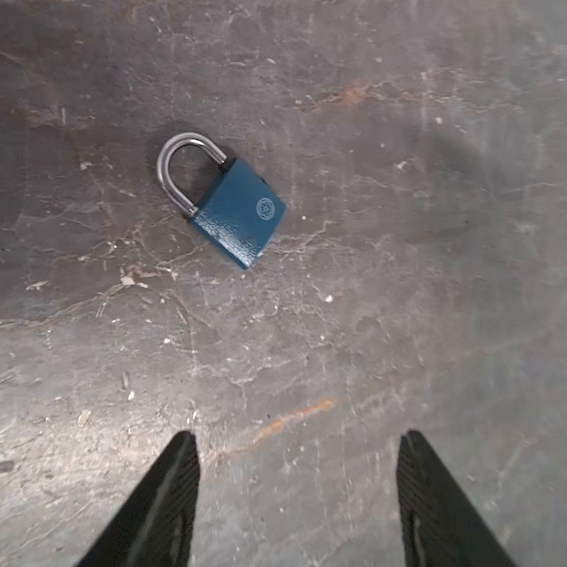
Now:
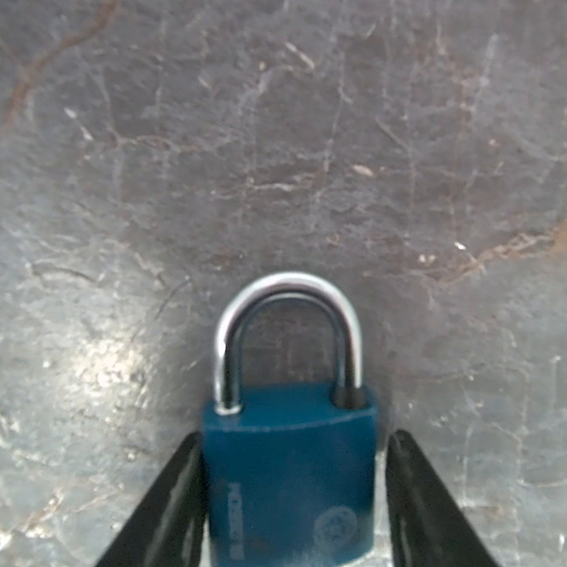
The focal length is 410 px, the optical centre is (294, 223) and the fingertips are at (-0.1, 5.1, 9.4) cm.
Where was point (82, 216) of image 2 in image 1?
[156, 67]
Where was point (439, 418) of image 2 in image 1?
[312, 178]
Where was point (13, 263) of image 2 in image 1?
[124, 86]
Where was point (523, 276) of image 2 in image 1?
[333, 113]
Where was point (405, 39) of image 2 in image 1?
[281, 10]
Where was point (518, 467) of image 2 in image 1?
[344, 203]
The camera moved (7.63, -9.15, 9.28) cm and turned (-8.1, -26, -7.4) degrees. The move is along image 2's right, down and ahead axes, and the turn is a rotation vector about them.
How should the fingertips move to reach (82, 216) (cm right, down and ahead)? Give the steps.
In image 1: (156, 67)
Lens distortion: small
With the camera's turn undone = (156, 67) rotated by (8.1, 26, 7.4) degrees = (370, -2)
Shift in x = 370 - 82 = 288 px
Pixels from centre = 370 - 294 = 76 px
Depth = (focal length × move right - pixels from centre × move ahead) / shift = (410 × 7.63 - 76 × 9.28) / 288 = (3128.3 - 705.28) / 288 = 2423.02 / 288 = 8.4 cm
Right of the camera = (x - centre x) × depth / focal length = (82 - 294) × 8.4 / 410 = -4.3 cm
Down from the camera = (y - centre y) × depth / focal length = (216 - 223) × 8.4 / 410 = -0.1 cm
From the fingertips = (right, down, depth) - fingertips = (-4.3, -0.1, 8.4) - (-0.1, 5.1, 9.4) = (-4.2, -5.2, -1.0) cm
Between the fingers? no
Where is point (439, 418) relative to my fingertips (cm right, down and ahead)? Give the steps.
In image 1: (312, 178)
Lens distortion: small
With the camera's turn undone = (312, 178) rotated by (8.1, 26, 7.4) degrees = (532, 123)
Shift in y = 123 - 418 = -295 px
Pixels from centre = 123 - 223 = -100 px
Depth = (focal length × move down - pixels from centre × move ahead) / shift = (410 × (-9.15) - (-100) × 9.28) / (-295) = (-3751.5 - (-928)) / (-295) = -2823.5 / (-295) = 9.6 cm
Right of the camera ≈ 3.4 cm
Down from the camera ≈ 4.3 cm
From the fingertips = (right, down, depth) - fingertips = (3.4, 4.3, 9.6) - (-0.1, 5.1, 9.4) = (3.5, -0.8, 0.2) cm
Between the fingers? maybe
